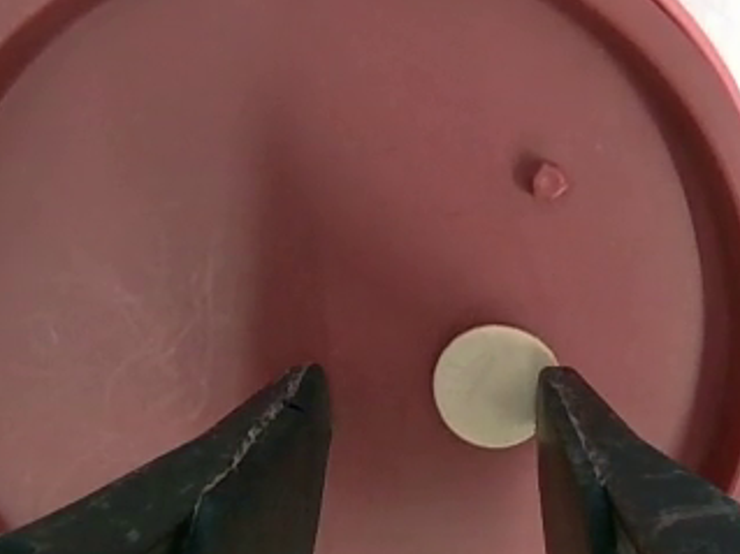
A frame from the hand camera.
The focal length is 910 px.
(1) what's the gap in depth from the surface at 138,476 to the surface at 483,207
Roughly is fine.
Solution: About 0.05 m
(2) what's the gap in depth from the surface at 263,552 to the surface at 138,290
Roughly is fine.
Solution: About 0.05 m
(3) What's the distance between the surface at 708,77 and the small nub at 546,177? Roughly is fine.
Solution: About 0.03 m
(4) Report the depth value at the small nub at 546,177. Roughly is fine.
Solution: About 0.14 m
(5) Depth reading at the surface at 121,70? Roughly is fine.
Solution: About 0.14 m
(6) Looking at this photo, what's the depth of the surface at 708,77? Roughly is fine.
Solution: About 0.13 m
